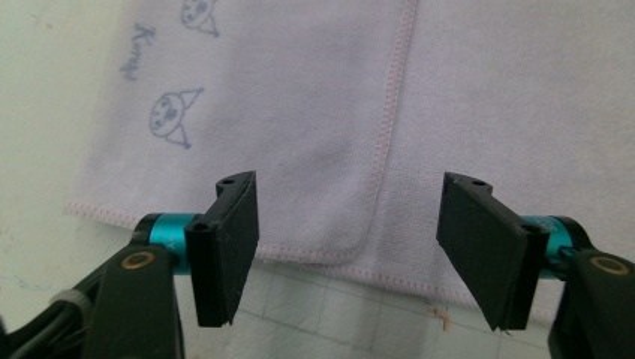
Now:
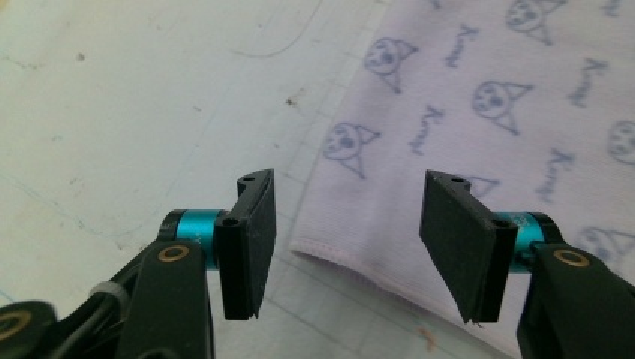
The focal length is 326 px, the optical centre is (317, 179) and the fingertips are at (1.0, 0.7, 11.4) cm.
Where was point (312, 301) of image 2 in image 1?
[296, 301]
